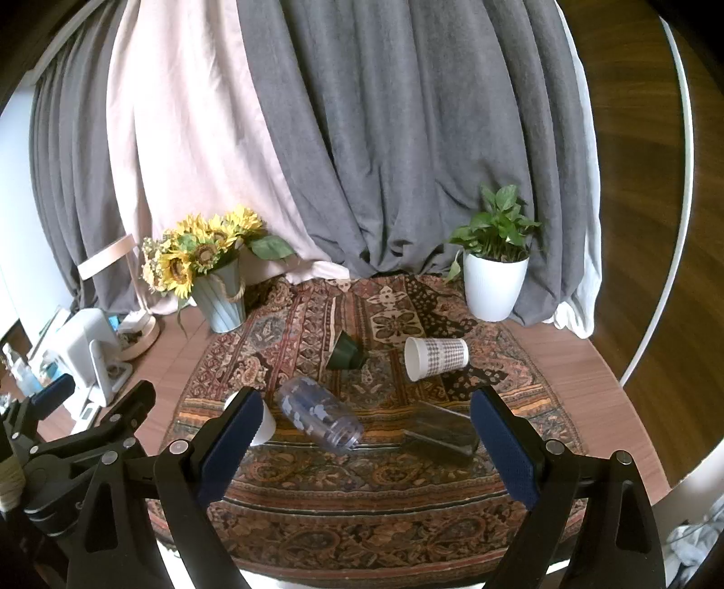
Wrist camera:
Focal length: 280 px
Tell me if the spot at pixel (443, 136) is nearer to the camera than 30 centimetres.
no
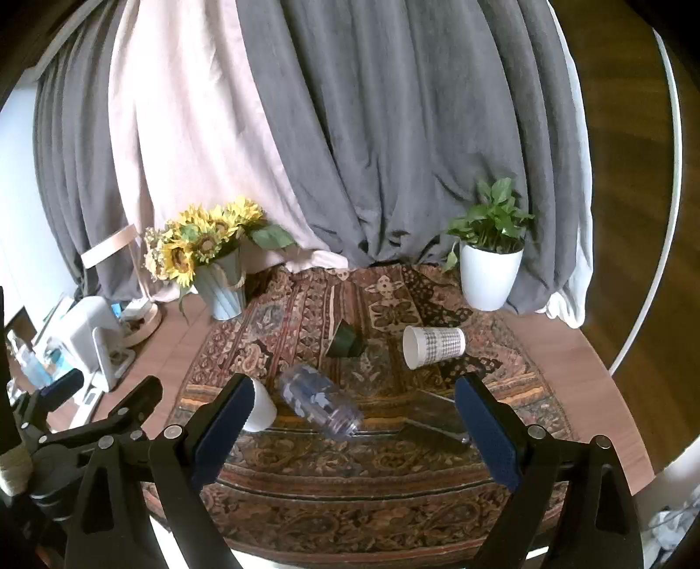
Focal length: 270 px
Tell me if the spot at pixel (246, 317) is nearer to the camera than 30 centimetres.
no
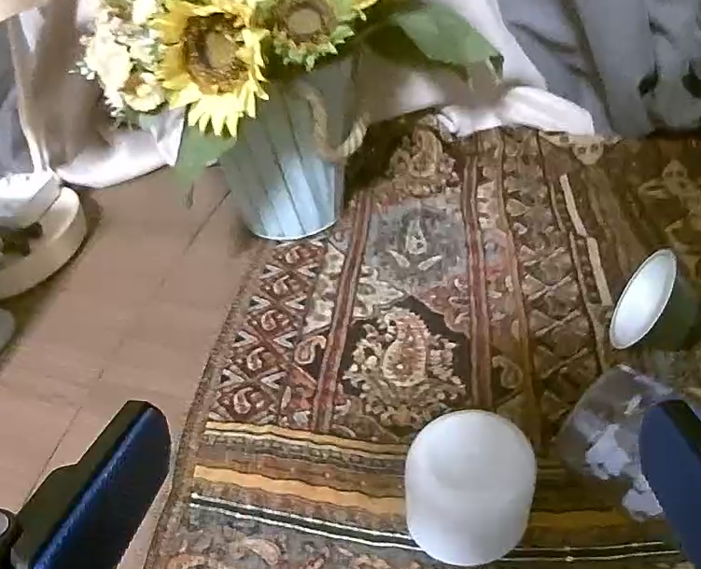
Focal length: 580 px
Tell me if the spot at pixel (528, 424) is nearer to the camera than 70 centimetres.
yes
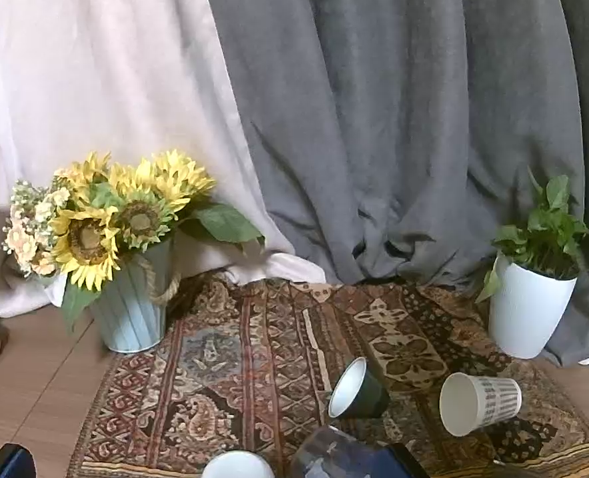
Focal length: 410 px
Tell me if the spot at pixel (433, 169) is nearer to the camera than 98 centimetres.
yes
